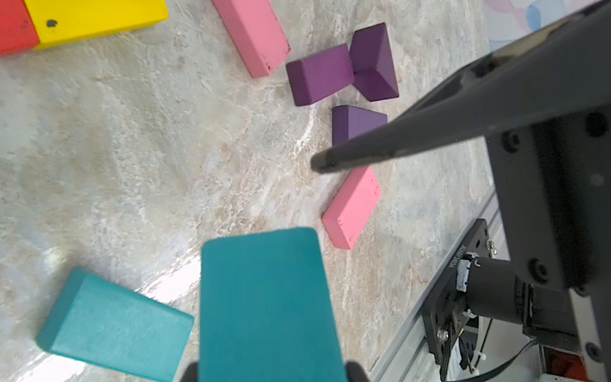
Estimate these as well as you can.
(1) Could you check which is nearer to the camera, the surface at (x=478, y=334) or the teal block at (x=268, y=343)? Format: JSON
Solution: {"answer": "teal block at (x=268, y=343)"}
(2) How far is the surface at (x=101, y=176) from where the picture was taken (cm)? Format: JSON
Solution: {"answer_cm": 17.2}
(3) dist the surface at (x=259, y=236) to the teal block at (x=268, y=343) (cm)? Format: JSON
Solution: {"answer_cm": 2.5}
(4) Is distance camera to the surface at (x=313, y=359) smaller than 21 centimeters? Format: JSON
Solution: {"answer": true}
